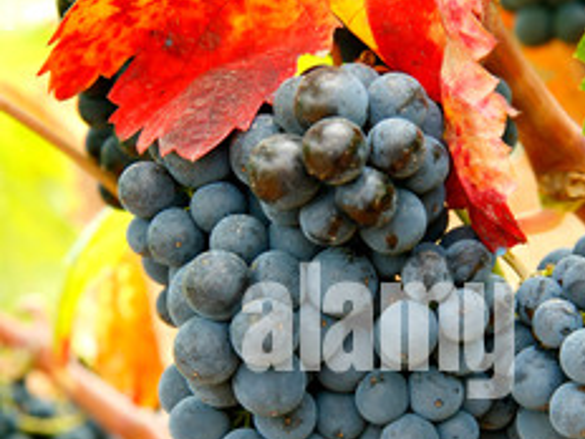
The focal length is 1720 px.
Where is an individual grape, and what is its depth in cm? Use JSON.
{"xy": [331, 97], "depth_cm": 38.2}
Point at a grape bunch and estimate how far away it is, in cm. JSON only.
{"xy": [339, 412], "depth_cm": 40.9}
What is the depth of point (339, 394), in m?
0.411
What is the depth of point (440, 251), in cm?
40.5
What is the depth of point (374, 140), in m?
0.384
